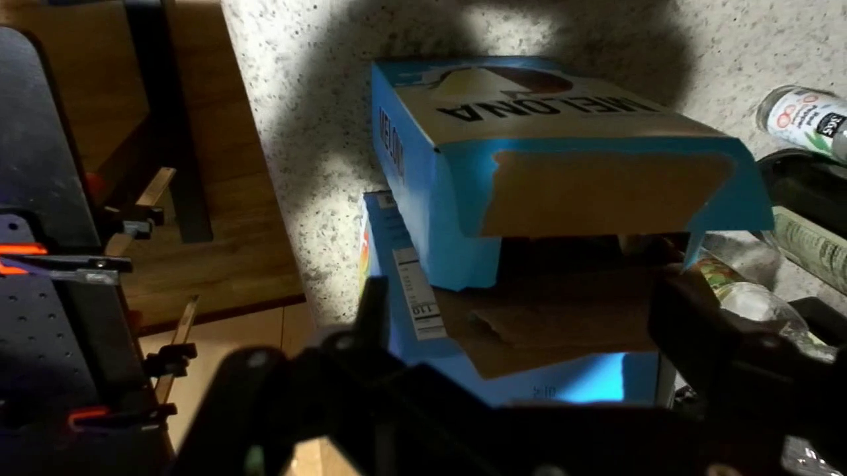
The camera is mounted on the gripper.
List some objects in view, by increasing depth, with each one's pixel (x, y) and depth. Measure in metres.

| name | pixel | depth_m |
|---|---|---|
| blue cardboard box | [474, 154] | 0.177 |
| blue cardboard box | [421, 325] | 0.248 |
| clear plastic bottle | [810, 119] | 0.411 |
| clear plastic bottle | [752, 301] | 0.413 |
| black orange clamp | [32, 258] | 0.445 |
| dark glass bottle | [807, 191] | 0.449 |
| black orange clamp | [96, 418] | 0.554 |

